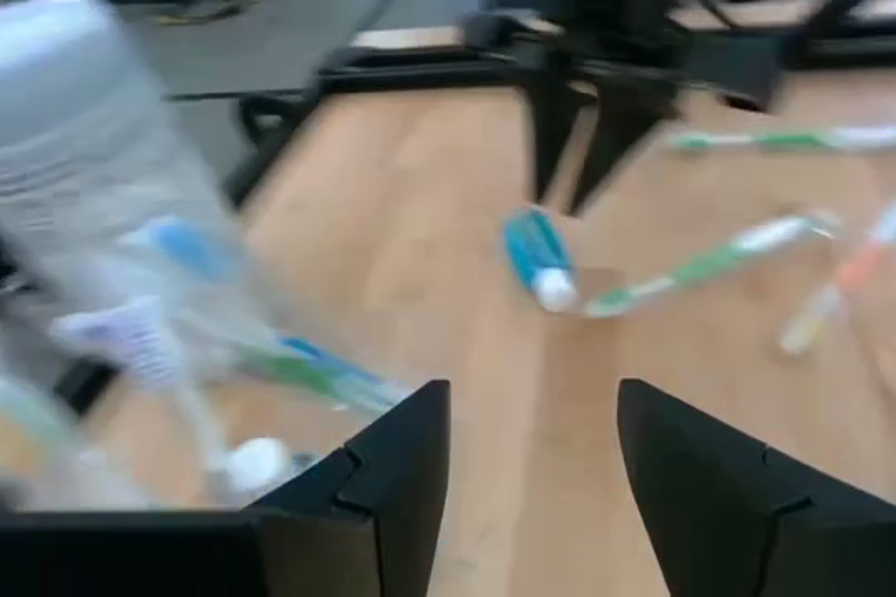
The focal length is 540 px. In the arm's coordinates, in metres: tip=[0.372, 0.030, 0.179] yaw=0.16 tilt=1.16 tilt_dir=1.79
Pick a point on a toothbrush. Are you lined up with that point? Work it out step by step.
Toothbrush: at (788, 229)
Where the gripper would land if lowered vertically: below the picture
Gap right in the picture ≈ 0.184 m
Gap up in the picture ≈ 0.240 m
Picture right, in the arm's axes = (cos(yaw), sin(yaw)) = (cos(0.16), sin(0.16)) = (0.987, 0.159)
Picture up, in the arm's axes = (-sin(yaw), cos(yaw)) = (-0.159, 0.987)
Move = gap right × picture right + gap up × picture up = 0.184 × (0.987, 0.159) + 0.240 × (-0.159, 0.987) = (0.143, 0.266) m
Goal = tip + move = (0.372, 0.030) + (0.143, 0.266) = (0.515, 0.296) m
Length of the move = √(0.143² + 0.266²) = 0.302 m
Lined up (within 0.02 m)? 0.302 ≥ 0.02, so no
